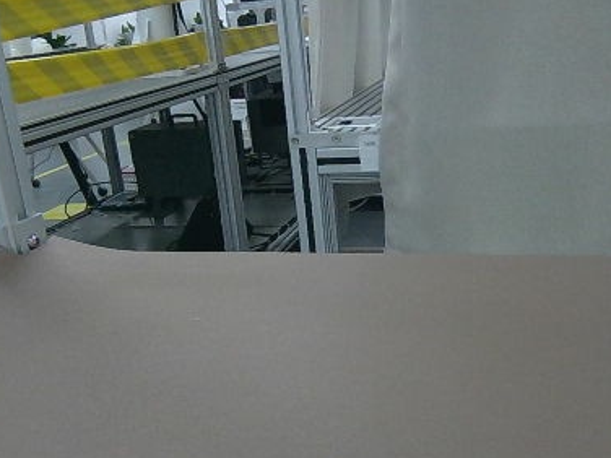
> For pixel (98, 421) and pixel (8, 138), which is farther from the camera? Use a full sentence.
As for pixel (98, 421) and pixel (8, 138), the farther away is pixel (8, 138).
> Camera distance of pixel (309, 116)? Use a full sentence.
From the viewpoint of this photo, pixel (309, 116) is 111.3 cm away.
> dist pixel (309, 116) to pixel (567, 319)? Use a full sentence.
Taking depth into account, pixel (309, 116) and pixel (567, 319) are 79.2 cm apart.
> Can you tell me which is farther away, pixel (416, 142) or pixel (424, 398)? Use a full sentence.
Of pixel (416, 142) and pixel (424, 398), the one farther from the camera is pixel (416, 142).
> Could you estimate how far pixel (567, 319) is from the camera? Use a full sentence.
Measured from the camera, pixel (567, 319) is 35.8 cm away.
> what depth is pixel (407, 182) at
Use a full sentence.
Seen from the camera, pixel (407, 182) lies at a depth of 103.2 cm.
